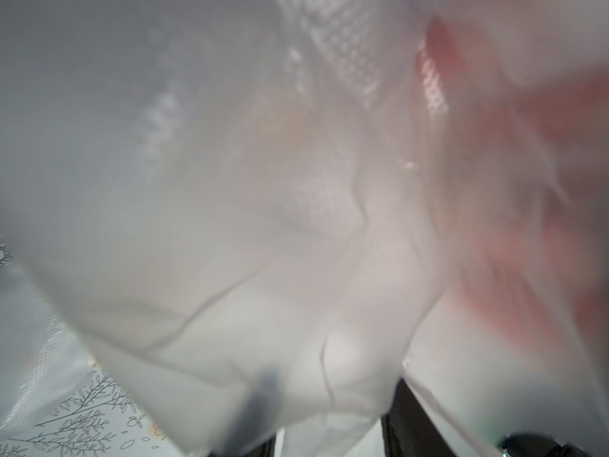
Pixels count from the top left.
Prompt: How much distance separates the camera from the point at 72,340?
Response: roughly 8.3 inches

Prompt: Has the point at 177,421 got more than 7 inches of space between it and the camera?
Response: yes

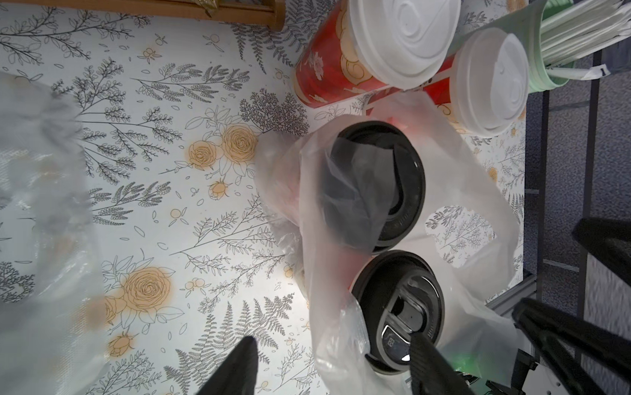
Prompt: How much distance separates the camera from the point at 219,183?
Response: roughly 11.5 inches

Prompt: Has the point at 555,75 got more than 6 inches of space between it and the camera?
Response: yes

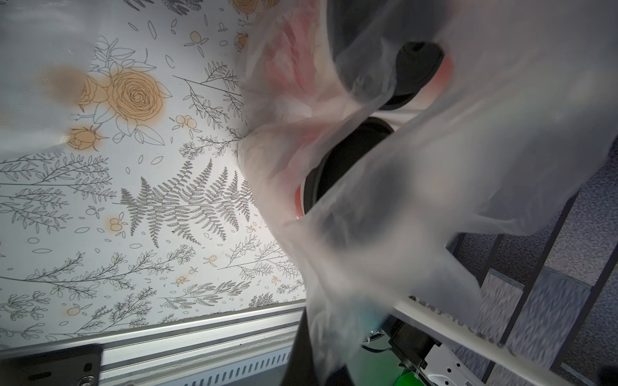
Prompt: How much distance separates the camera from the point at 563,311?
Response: roughly 19.9 inches

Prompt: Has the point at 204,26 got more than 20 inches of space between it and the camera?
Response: no

